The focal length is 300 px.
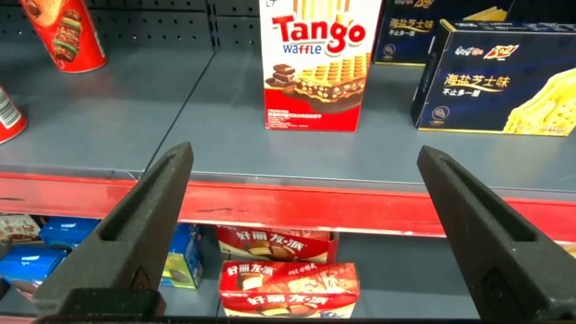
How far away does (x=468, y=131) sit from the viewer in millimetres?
329

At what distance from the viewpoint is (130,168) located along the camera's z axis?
27.7cm

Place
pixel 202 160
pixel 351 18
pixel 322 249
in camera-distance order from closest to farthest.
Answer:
1. pixel 351 18
2. pixel 202 160
3. pixel 322 249

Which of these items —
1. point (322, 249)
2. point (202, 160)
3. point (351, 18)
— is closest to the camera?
point (351, 18)

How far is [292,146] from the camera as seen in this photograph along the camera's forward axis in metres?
0.308

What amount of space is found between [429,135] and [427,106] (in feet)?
0.110

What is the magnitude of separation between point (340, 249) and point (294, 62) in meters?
0.516

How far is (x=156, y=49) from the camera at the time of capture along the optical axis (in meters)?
0.487

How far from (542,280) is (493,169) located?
262mm

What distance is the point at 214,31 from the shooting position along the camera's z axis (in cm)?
46.6

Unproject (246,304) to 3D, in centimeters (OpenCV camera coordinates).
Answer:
(-7.7, 26.0, 52.8)

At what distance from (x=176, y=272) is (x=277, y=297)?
0.689 ft

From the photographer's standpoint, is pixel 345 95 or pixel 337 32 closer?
pixel 337 32

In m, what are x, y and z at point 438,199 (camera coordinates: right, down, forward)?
(0.057, 0.014, 0.110)

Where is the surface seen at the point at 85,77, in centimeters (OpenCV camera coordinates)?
(-29.0, -12.0, 41.1)

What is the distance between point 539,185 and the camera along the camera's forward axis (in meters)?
0.268

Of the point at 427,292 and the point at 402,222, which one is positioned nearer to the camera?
the point at 402,222

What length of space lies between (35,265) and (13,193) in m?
0.323

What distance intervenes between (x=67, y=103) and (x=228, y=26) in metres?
0.250

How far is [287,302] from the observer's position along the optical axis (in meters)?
0.521

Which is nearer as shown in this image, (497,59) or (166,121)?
(497,59)

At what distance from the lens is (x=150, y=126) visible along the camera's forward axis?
32.8cm

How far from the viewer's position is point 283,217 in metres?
0.278
